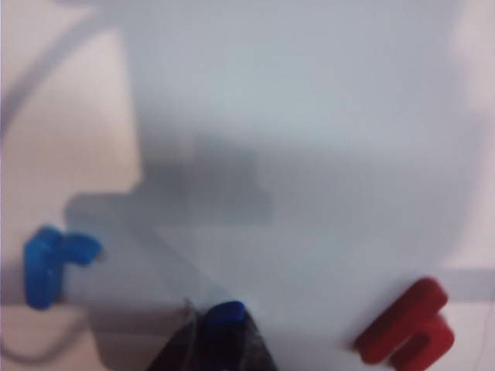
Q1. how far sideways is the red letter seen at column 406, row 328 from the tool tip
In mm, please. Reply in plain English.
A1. Centering the tool tip on the red letter seen at column 406, row 328 calls for a sideways translation of 51 millimetres to the right.

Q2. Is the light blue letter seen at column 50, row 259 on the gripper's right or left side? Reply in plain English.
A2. The side of the gripper that the light blue letter seen at column 50, row 259 is on is the left.

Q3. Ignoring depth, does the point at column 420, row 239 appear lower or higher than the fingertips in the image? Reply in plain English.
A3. In the image, the point at column 420, row 239 appears higher than the fingertips.

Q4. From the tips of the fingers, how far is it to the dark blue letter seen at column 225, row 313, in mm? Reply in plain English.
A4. The gap between the jaw tips and the dark blue letter seen at column 225, row 313 is about 4 millimetres.

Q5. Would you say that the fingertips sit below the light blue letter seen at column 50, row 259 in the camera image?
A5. Yes.

